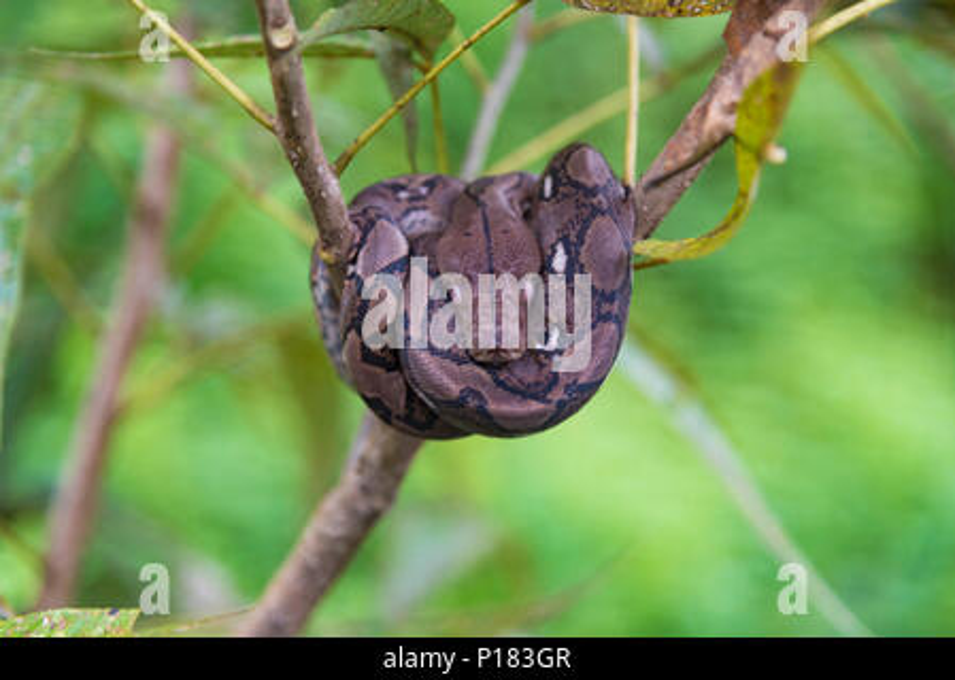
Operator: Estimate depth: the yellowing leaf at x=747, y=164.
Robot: about 50.1 centimeters
